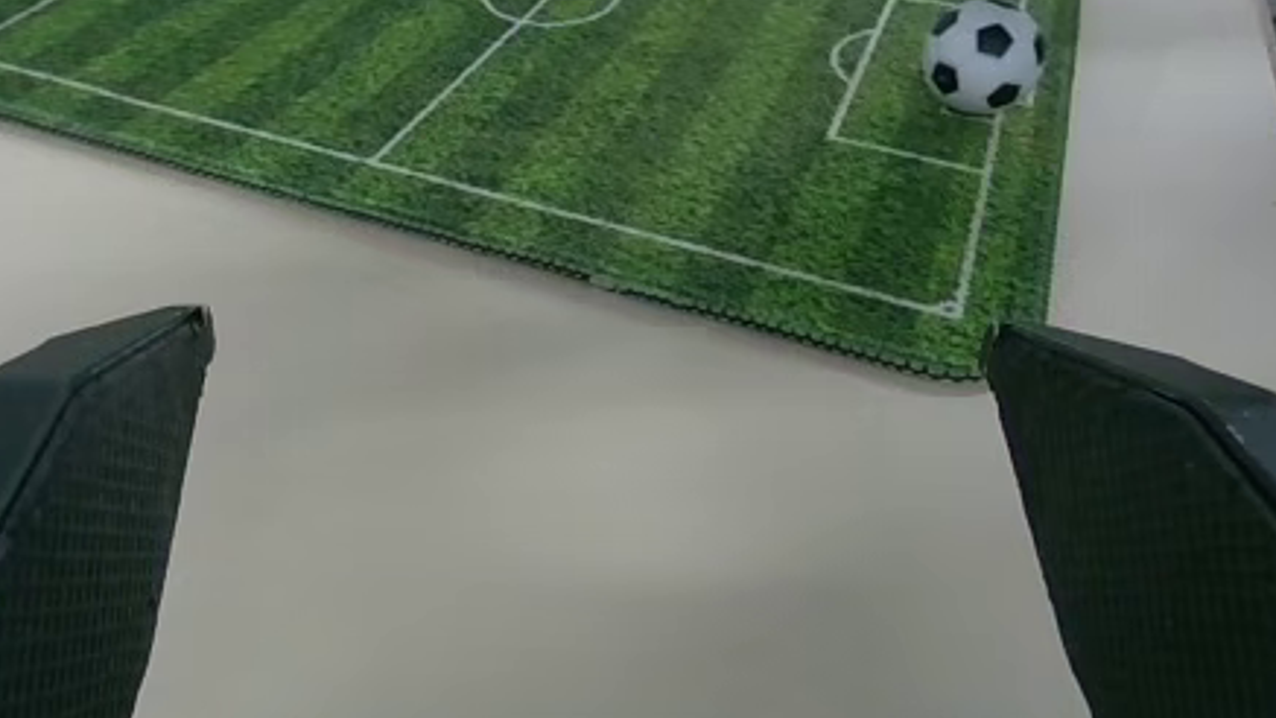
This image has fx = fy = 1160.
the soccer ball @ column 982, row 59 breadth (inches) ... 0.9
